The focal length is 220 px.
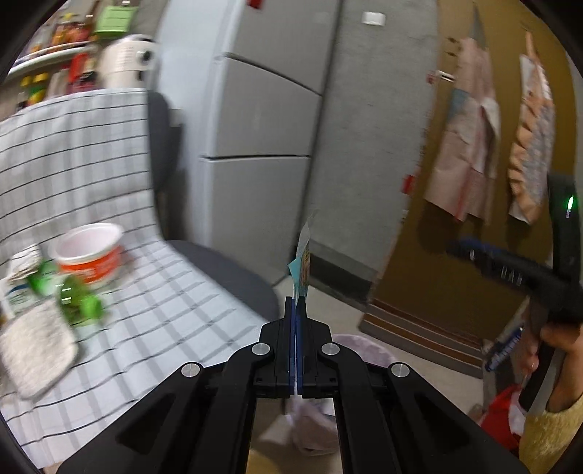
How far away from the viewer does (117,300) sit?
0.934 ft

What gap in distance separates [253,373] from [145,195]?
0.467 metres

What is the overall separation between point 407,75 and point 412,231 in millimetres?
657

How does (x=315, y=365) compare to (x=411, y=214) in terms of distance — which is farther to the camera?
(x=411, y=214)

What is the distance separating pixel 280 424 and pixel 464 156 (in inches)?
38.90

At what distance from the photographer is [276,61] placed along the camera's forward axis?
1.641 feet

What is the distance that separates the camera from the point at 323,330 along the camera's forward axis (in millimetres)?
91

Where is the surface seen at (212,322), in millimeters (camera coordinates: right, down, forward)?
(-104, 103, 267)

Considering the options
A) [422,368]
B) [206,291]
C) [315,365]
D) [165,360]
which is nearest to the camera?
[315,365]

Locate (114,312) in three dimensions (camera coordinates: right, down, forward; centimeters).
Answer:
(-28.8, 11.0, 26.4)

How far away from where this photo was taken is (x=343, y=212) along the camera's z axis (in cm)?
96.7

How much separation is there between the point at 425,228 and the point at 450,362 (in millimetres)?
610

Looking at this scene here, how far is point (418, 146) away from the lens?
0.721 metres

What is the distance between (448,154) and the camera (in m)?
0.534

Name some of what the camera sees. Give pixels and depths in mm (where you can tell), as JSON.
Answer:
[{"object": "thin snack wrapper", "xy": [302, 263]}, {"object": "chair", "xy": [233, 270], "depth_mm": 366}]

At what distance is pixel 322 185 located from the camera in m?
0.972

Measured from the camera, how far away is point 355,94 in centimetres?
75.7

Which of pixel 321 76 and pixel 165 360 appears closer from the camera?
pixel 165 360
